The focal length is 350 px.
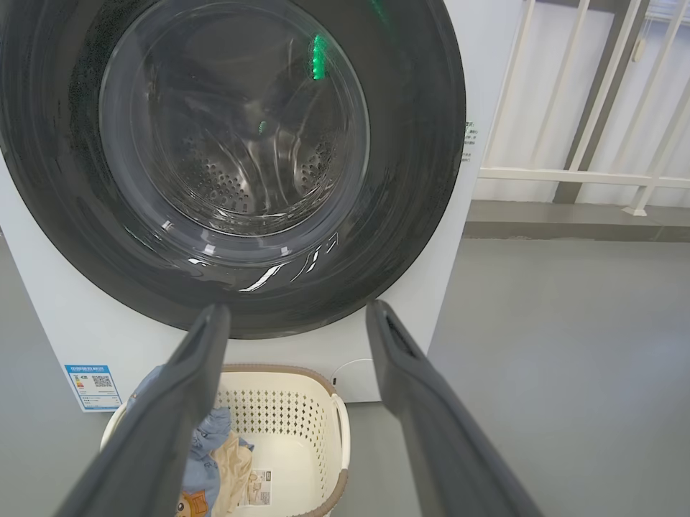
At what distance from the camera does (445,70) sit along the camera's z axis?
1.074ft

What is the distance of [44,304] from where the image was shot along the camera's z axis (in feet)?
1.38

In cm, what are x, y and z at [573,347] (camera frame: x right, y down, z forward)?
(50.4, 19.8, 83.1)

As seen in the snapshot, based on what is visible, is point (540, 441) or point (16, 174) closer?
point (16, 174)

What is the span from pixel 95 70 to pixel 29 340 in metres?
0.65

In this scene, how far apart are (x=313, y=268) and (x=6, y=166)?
0.36 metres

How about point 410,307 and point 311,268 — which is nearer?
point 311,268

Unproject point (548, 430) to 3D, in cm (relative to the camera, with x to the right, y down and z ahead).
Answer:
(34.4, 29.4, 63.6)

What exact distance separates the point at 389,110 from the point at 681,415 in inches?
31.13

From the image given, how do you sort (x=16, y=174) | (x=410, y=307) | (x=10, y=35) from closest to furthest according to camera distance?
(x=10, y=35) → (x=16, y=174) → (x=410, y=307)

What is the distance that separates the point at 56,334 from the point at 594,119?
1632 mm

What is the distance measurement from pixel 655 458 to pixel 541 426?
177 millimetres

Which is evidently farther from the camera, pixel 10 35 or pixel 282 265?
pixel 282 265

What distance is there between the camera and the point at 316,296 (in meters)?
0.44

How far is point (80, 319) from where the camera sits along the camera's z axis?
44.1 cm

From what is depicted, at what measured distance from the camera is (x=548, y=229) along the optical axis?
132.7cm

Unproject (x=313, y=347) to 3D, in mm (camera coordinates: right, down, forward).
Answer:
(-48, 136, 538)

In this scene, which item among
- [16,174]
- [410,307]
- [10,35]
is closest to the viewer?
[10,35]

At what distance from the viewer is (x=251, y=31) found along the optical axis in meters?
0.34

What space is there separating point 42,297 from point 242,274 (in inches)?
10.45

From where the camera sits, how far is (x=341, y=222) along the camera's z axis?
0.44m

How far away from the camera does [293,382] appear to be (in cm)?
52.7

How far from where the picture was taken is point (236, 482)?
1.565ft
